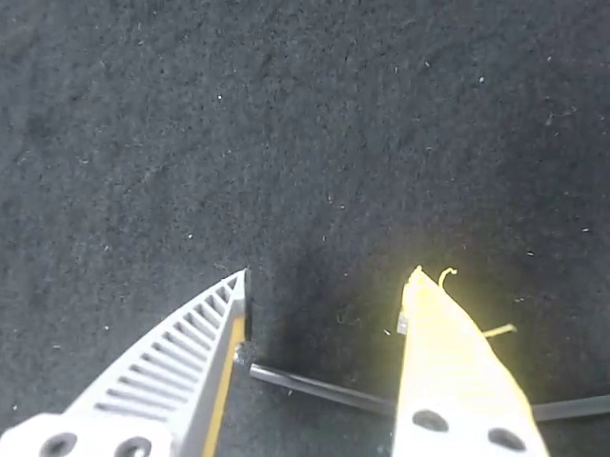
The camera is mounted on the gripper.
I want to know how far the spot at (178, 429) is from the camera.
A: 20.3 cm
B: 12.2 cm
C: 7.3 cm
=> C
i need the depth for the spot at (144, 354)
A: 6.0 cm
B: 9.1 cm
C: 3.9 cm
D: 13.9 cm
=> B
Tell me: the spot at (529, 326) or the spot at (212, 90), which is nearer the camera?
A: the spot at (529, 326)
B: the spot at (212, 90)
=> A
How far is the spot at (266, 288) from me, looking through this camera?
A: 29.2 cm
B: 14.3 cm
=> B
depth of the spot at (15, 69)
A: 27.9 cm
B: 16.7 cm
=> B
